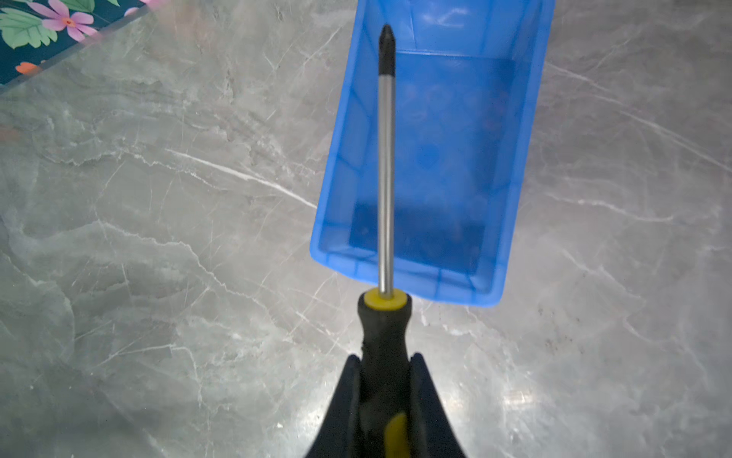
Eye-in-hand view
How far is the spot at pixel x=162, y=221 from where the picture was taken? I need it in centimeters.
~30.0 cm
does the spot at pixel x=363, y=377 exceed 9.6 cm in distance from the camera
No
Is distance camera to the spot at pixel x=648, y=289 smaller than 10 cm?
No
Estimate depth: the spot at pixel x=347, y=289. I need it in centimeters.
~24.0 cm
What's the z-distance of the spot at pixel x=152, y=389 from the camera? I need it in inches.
~11.3 in
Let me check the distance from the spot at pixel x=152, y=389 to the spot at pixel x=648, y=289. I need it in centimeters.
~47.9 cm
